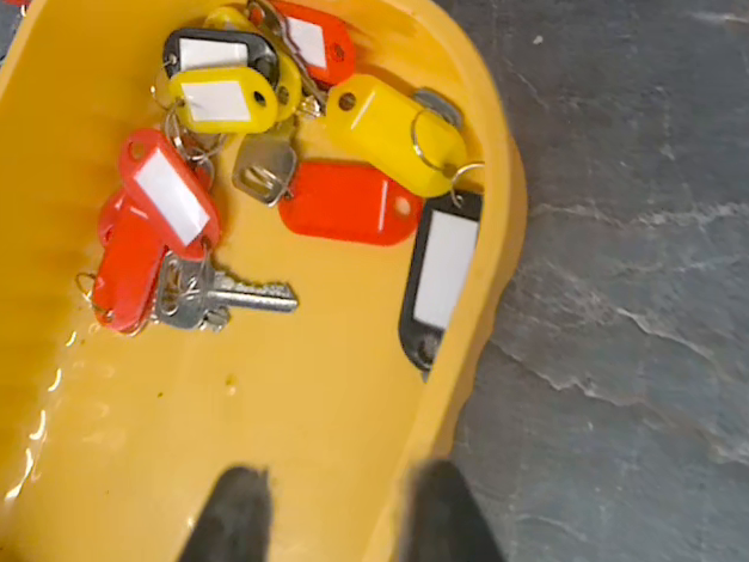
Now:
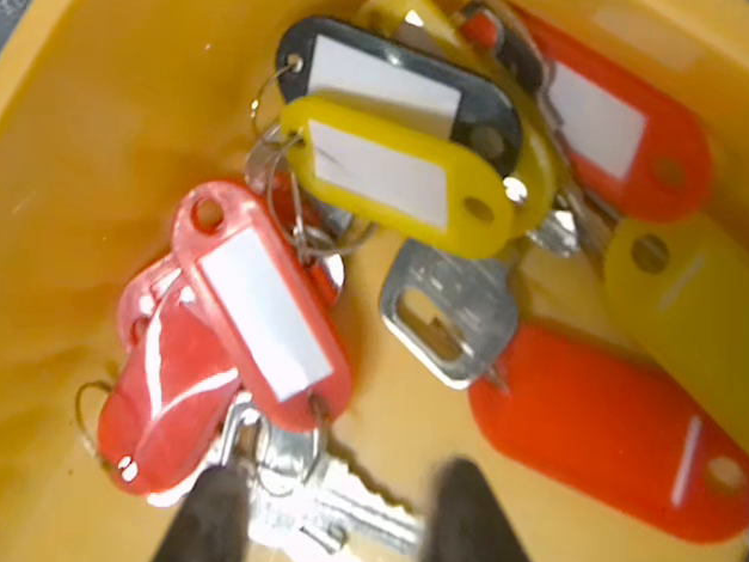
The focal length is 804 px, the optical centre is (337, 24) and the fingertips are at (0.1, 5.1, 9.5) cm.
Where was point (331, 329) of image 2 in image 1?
[206, 195]
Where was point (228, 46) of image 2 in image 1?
[137, 56]
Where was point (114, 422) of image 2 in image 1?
[100, 293]
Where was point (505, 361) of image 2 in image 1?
[294, 182]
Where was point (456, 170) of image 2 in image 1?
[243, 80]
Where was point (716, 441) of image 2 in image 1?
[395, 190]
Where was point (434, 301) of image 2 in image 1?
[259, 168]
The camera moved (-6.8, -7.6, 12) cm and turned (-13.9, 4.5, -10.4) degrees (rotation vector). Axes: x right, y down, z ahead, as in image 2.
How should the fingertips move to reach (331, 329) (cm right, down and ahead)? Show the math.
Same point in image 1: (206, 195)
Lens distortion: small
Corrected for the turn = (206, 195) rotated by (13.9, -4.5, 10.4) degrees = (132, -32)
Disparity in y = -32 - 329 = -361 px
Pixels from centre = -32 - 24 = -56 px
Depth = (focal length × move down - pixels from centre × move ahead) / disparity = (804 × (-7.6) - (-56) × 12) / (-361) = (-6110.4 - (-672)) / (-361) = -5438.4 / (-361) = 15.1 cm
Right of the camera ≈ -0.1 cm
Down from the camera ≈ 5.3 cm
From the fingertips = (right, down, depth) - fingertips = (-0.1, 5.3, 15.1) - (0.1, 5.1, 9.5) = (-0.2, 0.2, 5.6) cm
Between the fingers? no
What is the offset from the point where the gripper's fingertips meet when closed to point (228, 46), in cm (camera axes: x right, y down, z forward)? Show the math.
Same point in image 1: (137, 56)
Lens distortion: small
Corrected for the turn = (137, 56) rotated by (13.9, -4.5, 10.4) degrees = (78, -187)
Disparity in y = -187 - 46 = -233 px
Pixels from centre = -187 - 24 = -211 px
Depth = (focal length × move down - pixels from centre × move ahead) / disparity = (804 × (-7.6) - (-211) × 12) / (-233) = (-6110.4 - (-2532)) / (-233) = -3578.4 / (-233) = 15.4 cm
Right of the camera = (x - centre x) × depth / focal length = (228 - 337) × 15.4 / 804 = -2.1 cm
Down from the camera = (y - centre y) × depth / focal length = (46 - 24) × 15.4 / 804 = 0.4 cm
From the fingertips = (right, down, depth) - fingertips = (-2.1, 0.4, 15.4) - (0.1, 5.1, 9.5) = (-2.2, -4.7, 5.9) cm
Between the fingers? no
